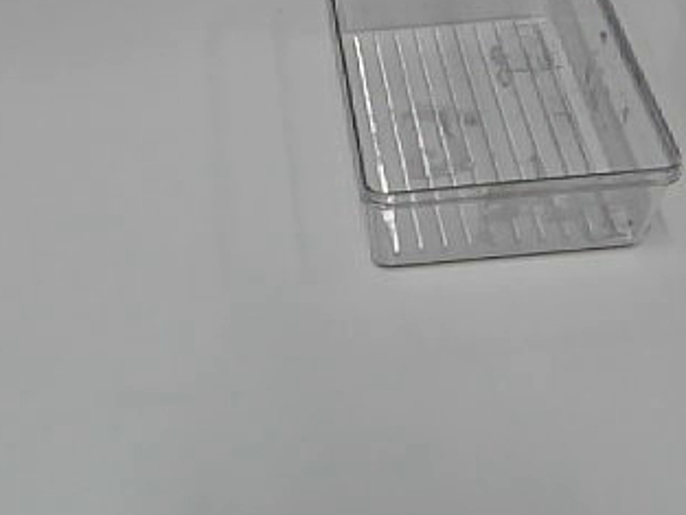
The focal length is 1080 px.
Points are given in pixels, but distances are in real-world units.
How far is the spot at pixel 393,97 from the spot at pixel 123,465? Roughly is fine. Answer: 25 centimetres
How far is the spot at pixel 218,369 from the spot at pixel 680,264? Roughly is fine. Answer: 21 centimetres
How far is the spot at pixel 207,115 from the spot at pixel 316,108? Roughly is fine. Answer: 6 centimetres
